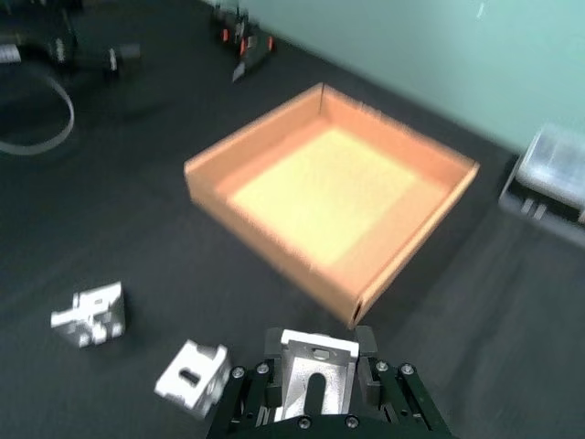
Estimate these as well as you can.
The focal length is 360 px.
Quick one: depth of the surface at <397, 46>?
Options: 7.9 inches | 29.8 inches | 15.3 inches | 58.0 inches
29.8 inches
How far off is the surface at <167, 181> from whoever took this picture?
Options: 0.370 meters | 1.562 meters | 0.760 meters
0.370 meters
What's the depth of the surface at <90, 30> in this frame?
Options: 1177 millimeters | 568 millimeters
568 millimeters
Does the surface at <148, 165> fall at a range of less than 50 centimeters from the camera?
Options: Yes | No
Yes
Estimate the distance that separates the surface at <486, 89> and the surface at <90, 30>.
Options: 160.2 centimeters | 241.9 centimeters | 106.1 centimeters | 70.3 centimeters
70.3 centimeters
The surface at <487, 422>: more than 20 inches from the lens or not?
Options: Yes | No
No
